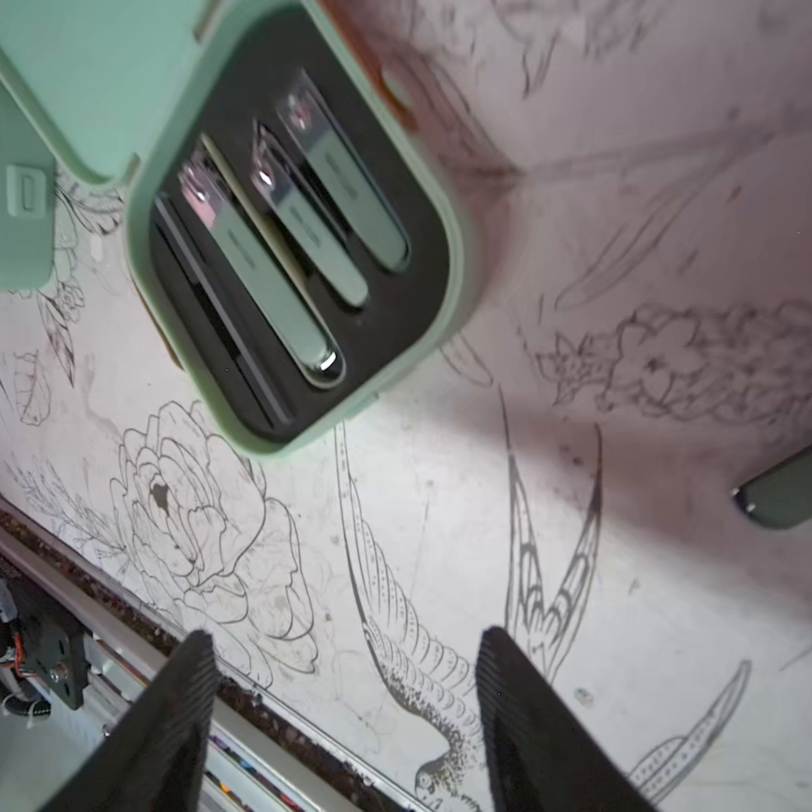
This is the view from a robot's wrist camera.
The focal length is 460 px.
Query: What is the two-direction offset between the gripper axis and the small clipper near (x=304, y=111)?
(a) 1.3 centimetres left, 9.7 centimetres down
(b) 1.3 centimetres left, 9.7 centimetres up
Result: b
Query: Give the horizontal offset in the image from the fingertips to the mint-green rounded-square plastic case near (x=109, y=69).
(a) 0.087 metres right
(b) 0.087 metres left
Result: b
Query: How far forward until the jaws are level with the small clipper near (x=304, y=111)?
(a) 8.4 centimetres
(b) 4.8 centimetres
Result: a
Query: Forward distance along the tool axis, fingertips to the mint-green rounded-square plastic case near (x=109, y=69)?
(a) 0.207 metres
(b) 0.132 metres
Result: b
